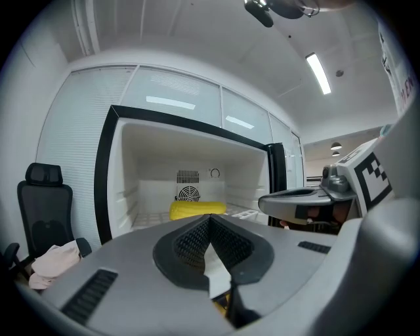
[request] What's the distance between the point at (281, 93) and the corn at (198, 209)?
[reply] 318.2 centimetres
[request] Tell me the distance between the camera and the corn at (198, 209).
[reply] 20.6 centimetres
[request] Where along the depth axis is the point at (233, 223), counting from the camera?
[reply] 8.3 centimetres
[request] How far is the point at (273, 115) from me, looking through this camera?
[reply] 171.2 centimetres
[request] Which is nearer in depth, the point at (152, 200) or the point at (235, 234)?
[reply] the point at (235, 234)
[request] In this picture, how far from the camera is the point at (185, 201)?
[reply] 21.8 centimetres
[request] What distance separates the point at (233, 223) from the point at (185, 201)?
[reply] 15.9 centimetres
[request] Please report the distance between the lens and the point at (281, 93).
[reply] 185.5 centimetres
